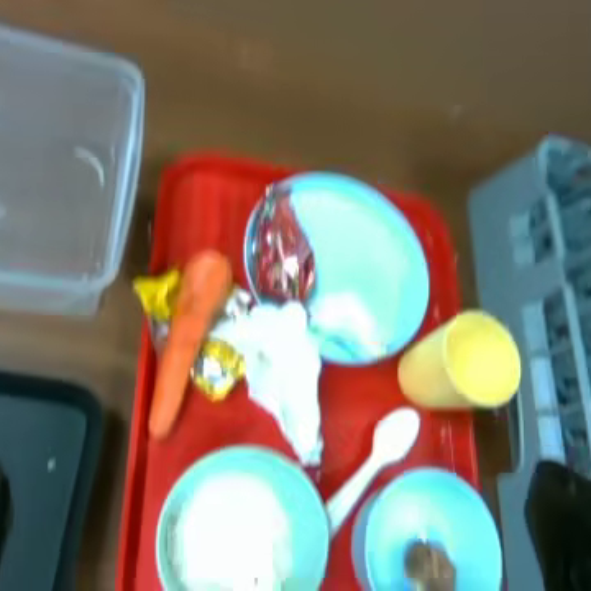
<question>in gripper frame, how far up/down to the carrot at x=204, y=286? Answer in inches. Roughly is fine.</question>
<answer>In the tool frame, the vertical correction needed to align with the carrot at x=204, y=286 is 4 in down.</answer>
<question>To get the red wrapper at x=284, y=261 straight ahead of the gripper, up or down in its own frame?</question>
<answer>In gripper coordinates, the vertical direction toward the red wrapper at x=284, y=261 is down.</answer>
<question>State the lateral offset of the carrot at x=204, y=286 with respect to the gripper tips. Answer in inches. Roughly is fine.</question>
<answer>Measured sideways from the fingers, the position of the carrot at x=204, y=286 is 2 in left.</answer>
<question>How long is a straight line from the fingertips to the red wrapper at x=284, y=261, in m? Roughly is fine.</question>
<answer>Straight-line range from the fingertips to the red wrapper at x=284, y=261: 0.37 m.</answer>
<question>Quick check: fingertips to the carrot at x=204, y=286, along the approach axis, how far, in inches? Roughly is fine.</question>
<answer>Depth-wise, along the approach, the carrot at x=204, y=286 lies in front of the fingers by 12 in.</answer>
